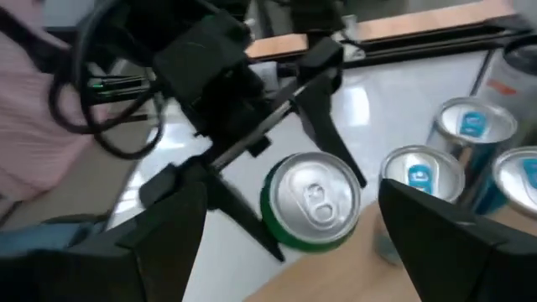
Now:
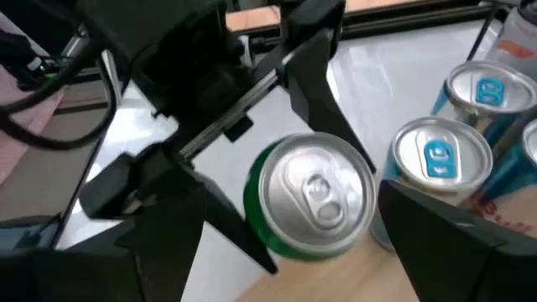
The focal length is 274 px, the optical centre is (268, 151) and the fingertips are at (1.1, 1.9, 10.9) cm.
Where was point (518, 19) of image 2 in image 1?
[502, 62]
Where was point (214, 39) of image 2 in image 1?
[240, 80]
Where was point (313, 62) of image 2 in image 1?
[316, 96]
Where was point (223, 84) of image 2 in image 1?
[246, 112]
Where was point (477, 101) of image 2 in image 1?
[461, 133]
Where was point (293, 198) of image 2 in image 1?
[297, 201]
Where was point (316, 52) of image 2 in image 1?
[319, 88]
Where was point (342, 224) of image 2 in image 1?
[335, 222]
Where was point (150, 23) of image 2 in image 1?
[196, 76]
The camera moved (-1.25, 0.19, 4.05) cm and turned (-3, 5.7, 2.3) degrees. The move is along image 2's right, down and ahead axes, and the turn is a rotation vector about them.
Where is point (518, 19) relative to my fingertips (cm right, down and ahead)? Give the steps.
Same point in image 1: (502, 62)
Lens distortion: small
Corrected for the turn = (502, 62) rotated by (3, -5.7, -2.3) degrees = (458, 45)
Parallax in x = 458 - 518 = -60 px
Pixels from centre = 458 - 268 = 190 px
Depth = (focal length * move right - pixels from centre * move ahead) / parallax = (274 * (-1.25) - 190 * 4.05) / (-60) = (-342.5 - 769.5) / (-60) = -1112 / (-60) = 18.5 cm
Right of the camera ≈ 17.1 cm
Down from the camera ≈ -8.9 cm
Offset = (right, down, depth) - fingertips = (17.1, -8.9, 18.5) - (1.1, 1.9, 10.9) = (16.0, -10.8, 7.6) cm
Is that point where the fingertips would close? no
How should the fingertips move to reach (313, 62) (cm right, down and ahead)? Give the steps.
Same point in image 1: (316, 96)
Lens distortion: small
Corrected for the turn = (316, 96) rotated by (3, -5.7, -2.3) degrees = (286, 80)
Parallax in x = 286 - 313 = -27 px
Pixels from centre = 286 - 268 = 18 px
Depth = (focal length * move right - pixels from centre * move ahead) / parallax = (274 * (-1.25) - 18 * 4.05) / (-27) = (-342.5 - 72.9) / (-27) = -415.4 / (-27) = 15.4 cm
Right of the camera = (x - centre x) * depth / focal length = (313 - 268) * 15.4 / 274 = 2.5 cm
Down from the camera = (y - centre y) * depth / focal length = (62 - 151) * 15.4 / 274 = -5.0 cm
Offset = (right, down, depth) - fingertips = (2.5, -5.0, 15.4) - (1.1, 1.9, 10.9) = (1.4, -6.9, 4.5) cm
Is that point where the fingertips would close? no
